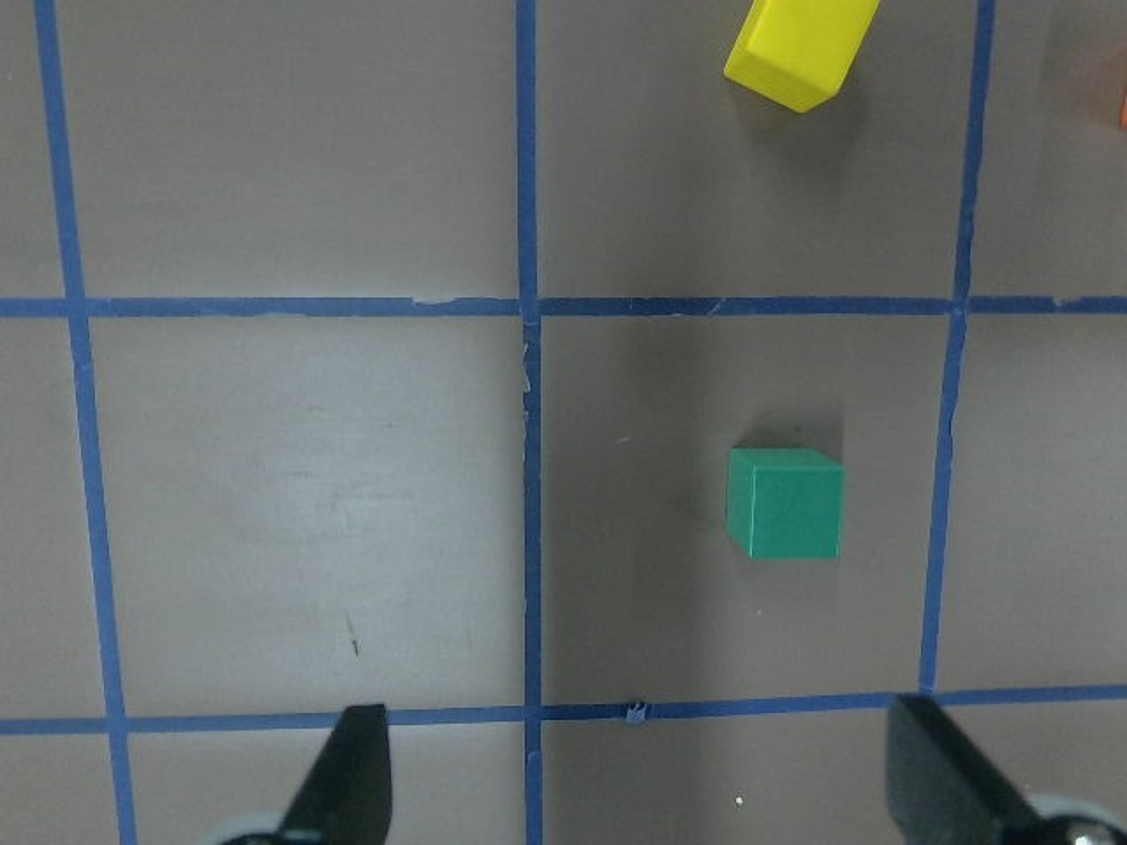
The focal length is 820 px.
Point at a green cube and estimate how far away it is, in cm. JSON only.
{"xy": [784, 492], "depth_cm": 41.7}
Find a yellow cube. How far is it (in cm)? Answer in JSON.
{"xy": [796, 48], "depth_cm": 38.0}
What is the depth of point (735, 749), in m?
0.496
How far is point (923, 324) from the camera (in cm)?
45.7
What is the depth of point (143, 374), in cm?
43.5
